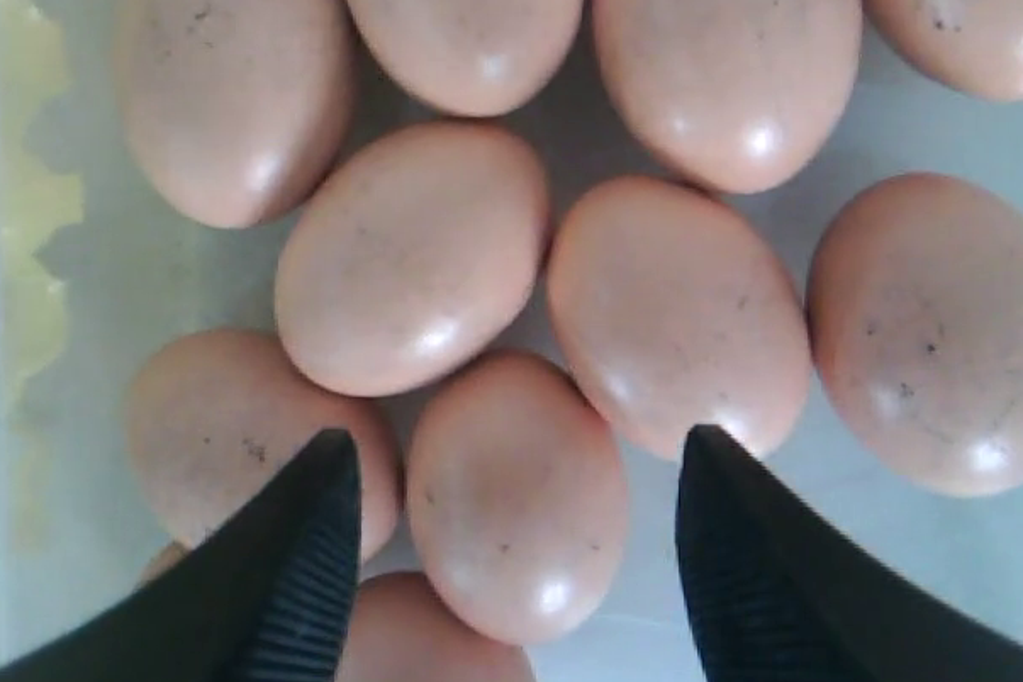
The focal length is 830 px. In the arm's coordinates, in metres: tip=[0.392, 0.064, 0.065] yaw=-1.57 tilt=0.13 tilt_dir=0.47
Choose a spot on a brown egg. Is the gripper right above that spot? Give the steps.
Brown egg: at (518, 503)
Going straight down, the gripper lands at: (529, 398)
Gap right in the image ~ -0.001 m
Gap up in the image ~ -0.017 m
Image right, in the arm's axes = (cos(yaw), sin(yaw)) = (cos(-1.57), sin(-1.57)) = (0.001, -1.000)
Image up, in the arm's axes = (-sin(yaw), cos(yaw)) = (1.000, 0.001)
Move = gap right * image right + gap up * image up = -0.001 * (0.001, -1.000) + (-0.017) * (1.000, 0.001) = (-0.017, 0.001) m
New position = tip + move = (0.392, 0.064) + (-0.017, 0.001) = (0.375, 0.065) m
Distance to move = sqrt((-0.017)**2 + 0.001**2) = 0.017 m
Lined up (within 0.02 m)? 0.017 < 0.02, so yes
